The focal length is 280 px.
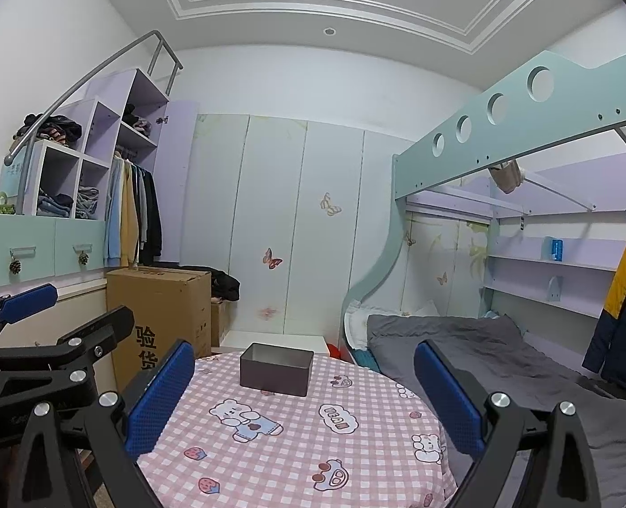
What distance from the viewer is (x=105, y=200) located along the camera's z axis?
3.557 ft

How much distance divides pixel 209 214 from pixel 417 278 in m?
1.48

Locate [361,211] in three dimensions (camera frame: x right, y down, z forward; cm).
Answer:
(32.1, -28.0, 180.2)

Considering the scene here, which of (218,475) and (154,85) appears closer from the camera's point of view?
(218,475)

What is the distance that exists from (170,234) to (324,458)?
1.65 m

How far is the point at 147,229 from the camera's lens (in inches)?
55.69

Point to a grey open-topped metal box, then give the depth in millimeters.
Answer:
[277, 372], 508 millimeters

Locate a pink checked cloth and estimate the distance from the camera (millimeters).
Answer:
[295, 472], 287 millimeters

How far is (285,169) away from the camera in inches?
68.77

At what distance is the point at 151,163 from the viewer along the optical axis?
61.19 inches

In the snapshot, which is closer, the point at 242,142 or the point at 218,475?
the point at 218,475

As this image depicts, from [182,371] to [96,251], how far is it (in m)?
1.35

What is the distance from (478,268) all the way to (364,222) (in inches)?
39.79

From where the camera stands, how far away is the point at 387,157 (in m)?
1.81

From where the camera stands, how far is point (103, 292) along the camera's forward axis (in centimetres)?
98.4

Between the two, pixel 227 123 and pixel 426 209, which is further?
pixel 426 209

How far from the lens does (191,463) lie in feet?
0.88

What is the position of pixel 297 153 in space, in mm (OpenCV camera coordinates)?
(-98, -669, 1750)

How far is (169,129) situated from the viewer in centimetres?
156.3
